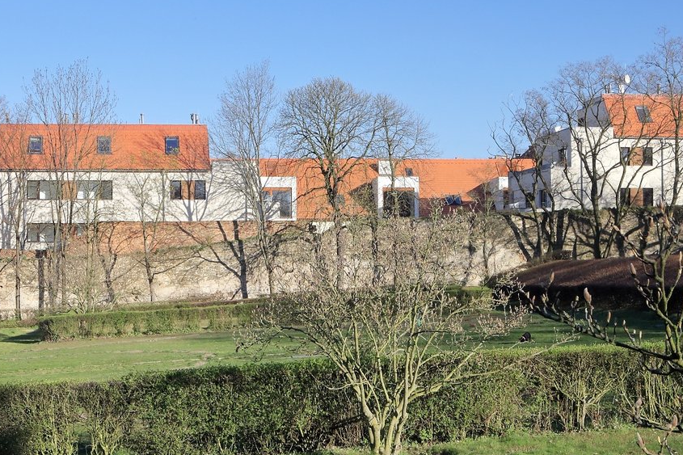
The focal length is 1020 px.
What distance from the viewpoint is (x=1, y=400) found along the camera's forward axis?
11503 mm

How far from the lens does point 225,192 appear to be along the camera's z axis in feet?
177

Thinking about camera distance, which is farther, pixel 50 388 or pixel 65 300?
pixel 65 300

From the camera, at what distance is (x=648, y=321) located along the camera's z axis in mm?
28923

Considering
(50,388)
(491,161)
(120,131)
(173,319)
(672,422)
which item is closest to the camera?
(672,422)

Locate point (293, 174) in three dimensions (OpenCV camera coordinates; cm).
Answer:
(-272, -291, 5693)

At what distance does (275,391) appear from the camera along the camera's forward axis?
12.1 m

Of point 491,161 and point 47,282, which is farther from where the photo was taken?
point 491,161

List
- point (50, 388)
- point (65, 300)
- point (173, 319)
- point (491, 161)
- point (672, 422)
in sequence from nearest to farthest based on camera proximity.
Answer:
point (672, 422) < point (50, 388) < point (173, 319) < point (65, 300) < point (491, 161)

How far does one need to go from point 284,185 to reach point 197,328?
2052cm

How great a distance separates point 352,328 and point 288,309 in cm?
86

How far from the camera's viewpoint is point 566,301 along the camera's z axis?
1451 inches

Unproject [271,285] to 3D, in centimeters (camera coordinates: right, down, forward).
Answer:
(-146, 122, 2119)

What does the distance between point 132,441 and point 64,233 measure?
3796 cm

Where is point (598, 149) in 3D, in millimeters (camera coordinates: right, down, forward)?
(12708, -3812, 50901)

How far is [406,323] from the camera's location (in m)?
11.7

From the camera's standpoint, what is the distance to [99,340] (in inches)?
1348

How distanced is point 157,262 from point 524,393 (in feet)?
120

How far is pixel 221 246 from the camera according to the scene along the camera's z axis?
49035mm

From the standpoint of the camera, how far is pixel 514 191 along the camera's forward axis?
61.3m

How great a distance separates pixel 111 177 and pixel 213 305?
1473 cm

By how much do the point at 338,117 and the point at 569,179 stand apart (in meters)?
12.0

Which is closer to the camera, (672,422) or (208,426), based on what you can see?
(672,422)
